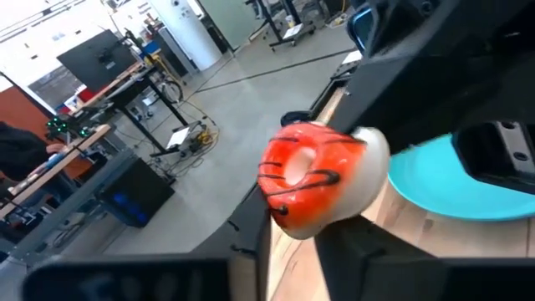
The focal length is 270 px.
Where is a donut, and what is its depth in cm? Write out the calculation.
Pixel: (323, 165)
Endpoints: (265, 198), (384, 139)
Apparent size = √((384 - 265)² + (198 - 139)²) = 133 px
Real size ≈ 4.2 cm
Depth = focal length × real size / apparent size = 270 × 4.2 / 133 = 8.5 cm
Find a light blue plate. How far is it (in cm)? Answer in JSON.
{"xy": [431, 181], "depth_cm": 33.9}
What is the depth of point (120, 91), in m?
2.739
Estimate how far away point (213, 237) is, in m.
0.066
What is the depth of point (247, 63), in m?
4.510
